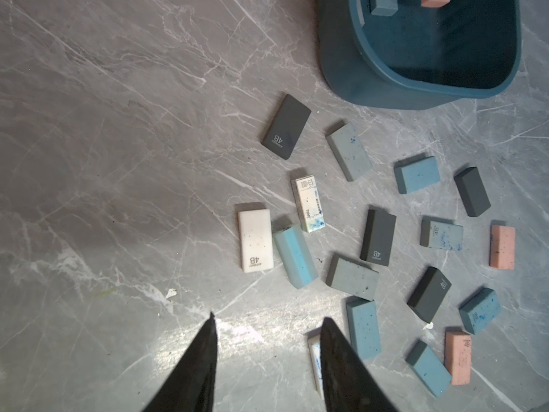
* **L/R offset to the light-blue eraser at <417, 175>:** right: 14.2 centimeters
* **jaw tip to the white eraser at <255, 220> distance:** 9.9 centimeters
